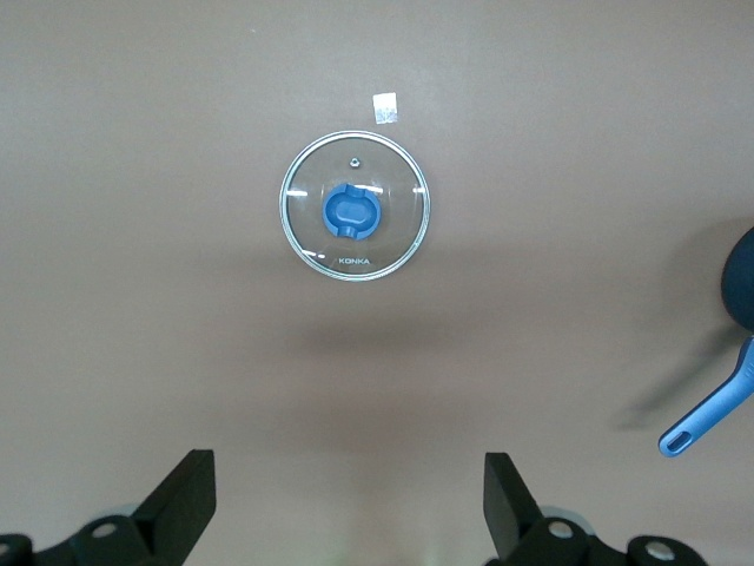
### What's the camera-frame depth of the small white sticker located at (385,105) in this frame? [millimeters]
about 497 millimeters

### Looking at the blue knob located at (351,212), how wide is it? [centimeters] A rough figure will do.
about 6 centimeters

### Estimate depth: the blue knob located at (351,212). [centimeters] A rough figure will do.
about 48 centimeters

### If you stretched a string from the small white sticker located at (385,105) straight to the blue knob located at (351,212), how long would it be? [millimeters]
about 126 millimeters

